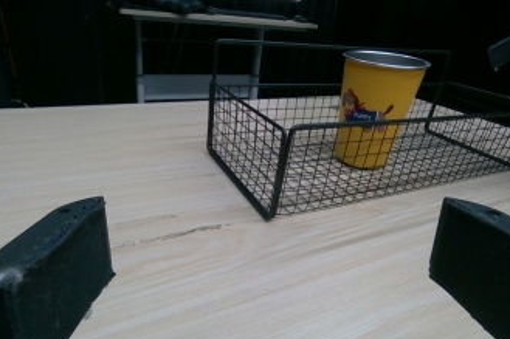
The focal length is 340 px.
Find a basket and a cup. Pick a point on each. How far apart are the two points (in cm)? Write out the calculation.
Basket: pixel (458, 127), depth ≈ 55.4 cm
Cup: pixel (383, 73), depth ≈ 32.0 cm
Difference across the image ≈ 22.6 cm
Depth difference = 55.4 − 32.0 = 23.4 cm
Distance = √(difference across the image² + depth difference²) = √(22.6² + 23.4²) = 32.5 cm
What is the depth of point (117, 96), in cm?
195.4
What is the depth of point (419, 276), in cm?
22.7
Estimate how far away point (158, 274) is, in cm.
21.0
